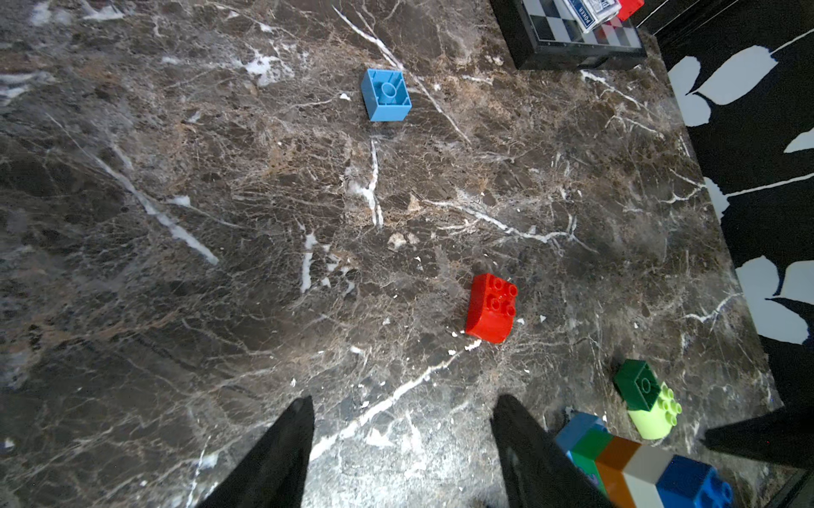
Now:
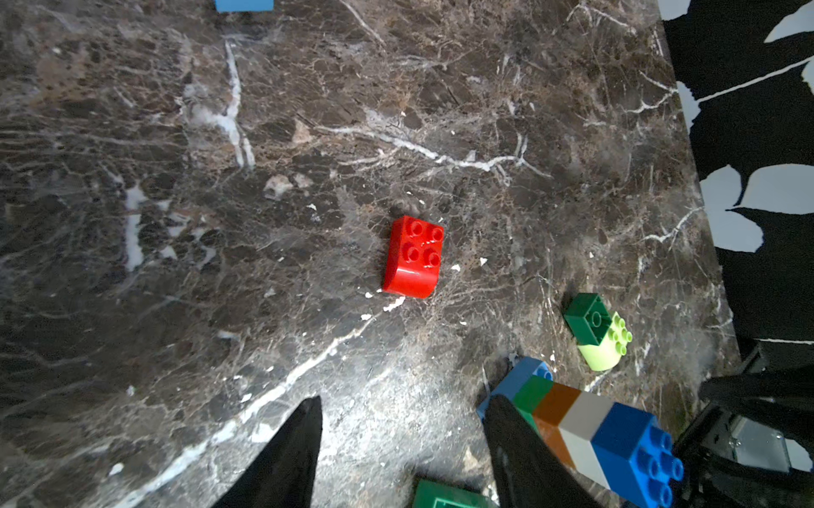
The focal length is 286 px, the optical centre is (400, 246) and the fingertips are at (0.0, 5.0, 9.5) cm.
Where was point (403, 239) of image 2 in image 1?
[487, 290]
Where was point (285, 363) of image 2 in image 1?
[393, 380]
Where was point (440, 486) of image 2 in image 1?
out of view
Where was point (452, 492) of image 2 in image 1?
out of view
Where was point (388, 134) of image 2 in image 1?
[472, 209]
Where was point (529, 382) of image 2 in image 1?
[588, 433]
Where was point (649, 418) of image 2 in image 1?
[709, 469]
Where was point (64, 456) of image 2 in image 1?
[249, 425]
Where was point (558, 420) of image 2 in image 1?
[621, 466]
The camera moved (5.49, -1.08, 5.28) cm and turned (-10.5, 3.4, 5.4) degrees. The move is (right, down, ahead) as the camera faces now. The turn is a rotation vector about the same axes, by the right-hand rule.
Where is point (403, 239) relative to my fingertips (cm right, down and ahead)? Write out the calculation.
Same point in image 1: (487, 290)
Lens distortion: small
Without the rotation = (487, 290) rotated by (10.5, -3.4, -5.4) degrees = (469, 230)
Disparity in x = 469 − 403 = 66 px
Pixels from centre = 469 − 400 = 69 px
Depth = (focal length × move right − pixels from centre × move ahead) / disparity = (286 × 5.49 − 69 × 5.28) / 66 = (1570.14 − 364.32) / 66 = 1205.82 / 66 = 18.3 cm
Right of the camera = (x − centre x) × depth / focal length = (403 − 400) × 18.3 / 286 = 0.2 cm
Down from the camera = (y − centre y) × depth / focal length = (239 − 246) × 18.3 / 286 = -0.4 cm
Offset = (right, down, depth) − fingertips = (0.2, -0.4, 18.3) − (0.0, 5.0, 9.5) = (0.2, -5.4, 8.8) cm
Between the fingers? no
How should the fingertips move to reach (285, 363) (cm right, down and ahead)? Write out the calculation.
Same point in image 1: (393, 380)
Lens distortion: small
Without the rotation = (393, 380) rotated by (10.5, -3.4, -5.4) degrees = (386, 322)
Disparity in x = 386 − 285 = 101 px
Pixels from centre = 386 − 400 = -14 px
Depth = (focal length × move right − pixels from centre × move ahead) / disparity = (286 × 5.49 − (-14) × 5.28) / 101 = (1570.14 − (-73.92)) / 101 = 1644.06 / 101 = 16.3 cm
Right of the camera ≈ -6.5 cm
Down from the camera ≈ 6.2 cm
Offset = (right, down, depth) − fingertips = (-6.5, 6.2, 16.3) − (0.0, 5.0, 9.5) = (-6.5, 1.2, 6.8) cm
Between the fingers? no
